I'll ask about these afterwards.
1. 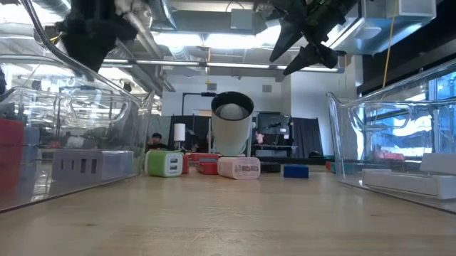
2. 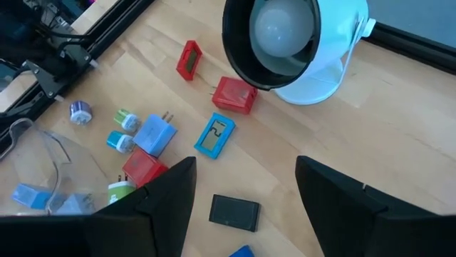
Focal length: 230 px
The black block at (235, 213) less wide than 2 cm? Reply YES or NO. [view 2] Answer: NO.
